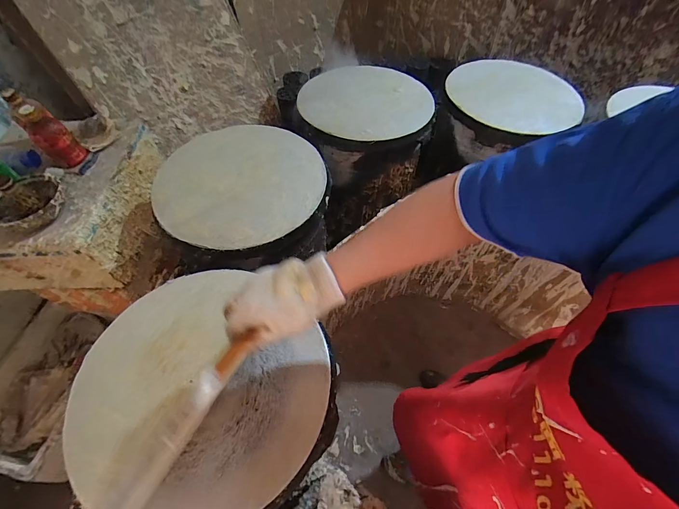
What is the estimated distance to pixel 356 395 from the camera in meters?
1.296

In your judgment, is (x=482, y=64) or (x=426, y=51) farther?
(x=426, y=51)

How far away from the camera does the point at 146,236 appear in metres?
0.899

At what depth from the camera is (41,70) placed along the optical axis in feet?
4.047

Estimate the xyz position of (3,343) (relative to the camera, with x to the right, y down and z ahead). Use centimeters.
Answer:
(-118.6, 31.5, 114.3)

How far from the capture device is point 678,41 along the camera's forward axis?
1.084m

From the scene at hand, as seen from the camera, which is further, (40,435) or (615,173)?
(40,435)

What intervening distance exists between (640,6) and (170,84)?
1.705m

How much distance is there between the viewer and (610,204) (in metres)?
0.234

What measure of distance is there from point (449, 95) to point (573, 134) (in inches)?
32.62

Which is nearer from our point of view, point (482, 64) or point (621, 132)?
point (621, 132)

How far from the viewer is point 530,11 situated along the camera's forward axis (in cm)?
139.4

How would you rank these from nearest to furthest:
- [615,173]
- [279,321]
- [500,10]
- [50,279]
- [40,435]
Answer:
[615,173] → [279,321] → [50,279] → [40,435] → [500,10]

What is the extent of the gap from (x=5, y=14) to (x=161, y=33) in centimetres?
48.6

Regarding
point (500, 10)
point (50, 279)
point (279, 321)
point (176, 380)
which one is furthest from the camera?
point (500, 10)

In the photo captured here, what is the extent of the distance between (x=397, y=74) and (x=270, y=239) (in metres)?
0.719

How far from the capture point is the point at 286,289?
0.353m

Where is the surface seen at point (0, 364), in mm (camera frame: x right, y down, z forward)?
(-1178, 383, 1125)

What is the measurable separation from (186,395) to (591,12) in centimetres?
186.0

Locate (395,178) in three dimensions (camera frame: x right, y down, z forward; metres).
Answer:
(0.171, -0.233, 0.986)

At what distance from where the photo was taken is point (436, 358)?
1371 mm

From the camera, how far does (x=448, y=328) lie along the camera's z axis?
56.82 inches

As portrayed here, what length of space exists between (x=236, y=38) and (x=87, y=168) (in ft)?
2.742
